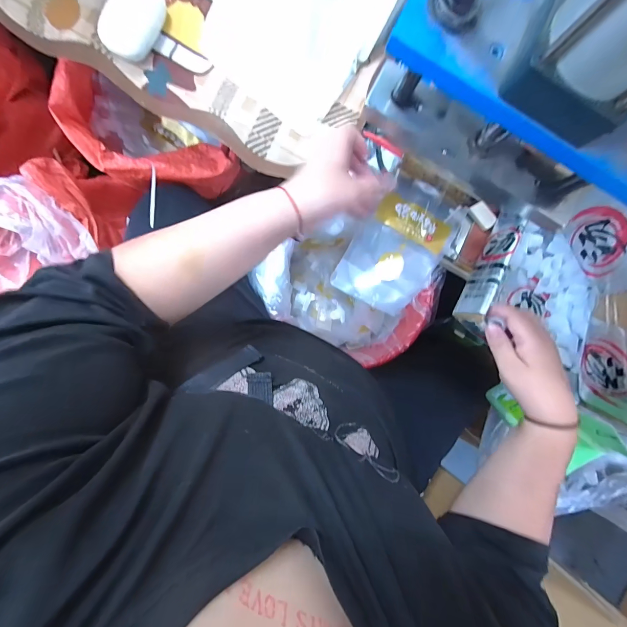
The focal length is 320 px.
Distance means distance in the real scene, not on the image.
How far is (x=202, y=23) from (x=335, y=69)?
0.18 m

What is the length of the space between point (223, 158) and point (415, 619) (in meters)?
0.60

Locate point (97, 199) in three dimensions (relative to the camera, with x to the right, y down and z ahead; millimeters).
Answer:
(-416, -221, 612)

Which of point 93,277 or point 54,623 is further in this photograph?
point 93,277

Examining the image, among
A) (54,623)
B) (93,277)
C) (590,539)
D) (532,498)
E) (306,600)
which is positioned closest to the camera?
(54,623)

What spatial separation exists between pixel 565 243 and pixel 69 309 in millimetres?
574

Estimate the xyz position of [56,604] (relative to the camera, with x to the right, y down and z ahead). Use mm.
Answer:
(-97, 110, 120)

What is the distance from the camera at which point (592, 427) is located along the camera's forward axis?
44.5 centimetres

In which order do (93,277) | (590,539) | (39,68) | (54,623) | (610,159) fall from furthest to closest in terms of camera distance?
(590,539), (39,68), (93,277), (610,159), (54,623)

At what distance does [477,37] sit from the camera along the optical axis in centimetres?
21.3

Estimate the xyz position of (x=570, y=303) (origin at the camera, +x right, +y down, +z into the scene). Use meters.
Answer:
(0.367, -0.015, 0.452)

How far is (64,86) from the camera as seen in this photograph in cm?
46.1

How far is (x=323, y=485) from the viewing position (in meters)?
0.24

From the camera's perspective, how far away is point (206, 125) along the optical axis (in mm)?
422

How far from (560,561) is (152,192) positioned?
5.915 feet

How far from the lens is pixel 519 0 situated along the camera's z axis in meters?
0.22

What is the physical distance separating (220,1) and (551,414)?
2.097 ft

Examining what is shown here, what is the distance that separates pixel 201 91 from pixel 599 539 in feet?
6.48

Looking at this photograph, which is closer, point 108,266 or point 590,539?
point 108,266

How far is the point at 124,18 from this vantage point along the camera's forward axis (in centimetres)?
38.2

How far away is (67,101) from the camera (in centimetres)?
46.6

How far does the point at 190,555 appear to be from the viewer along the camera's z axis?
159mm
